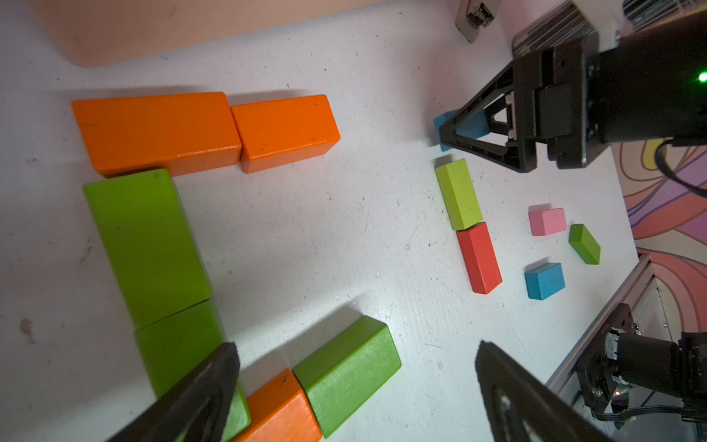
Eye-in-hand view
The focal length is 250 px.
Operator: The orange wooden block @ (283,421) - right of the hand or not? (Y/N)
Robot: N.
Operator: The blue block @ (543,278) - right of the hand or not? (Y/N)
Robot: Y.
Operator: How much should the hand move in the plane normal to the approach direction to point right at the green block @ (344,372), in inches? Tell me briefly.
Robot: You'd move 0.2 in to the left and 1.9 in down.
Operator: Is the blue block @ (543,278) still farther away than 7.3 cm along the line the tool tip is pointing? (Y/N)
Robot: Y.
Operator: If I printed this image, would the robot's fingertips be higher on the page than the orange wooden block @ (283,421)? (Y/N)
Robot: Y.
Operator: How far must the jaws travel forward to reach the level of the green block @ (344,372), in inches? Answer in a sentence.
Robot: The approach-axis offset between the TCP and the green block @ (344,372) is 1.0 in.
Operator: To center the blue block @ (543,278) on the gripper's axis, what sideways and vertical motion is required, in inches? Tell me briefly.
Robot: Shift 8.5 in to the right and 3.9 in down.
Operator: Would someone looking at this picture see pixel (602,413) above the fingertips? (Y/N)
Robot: N.
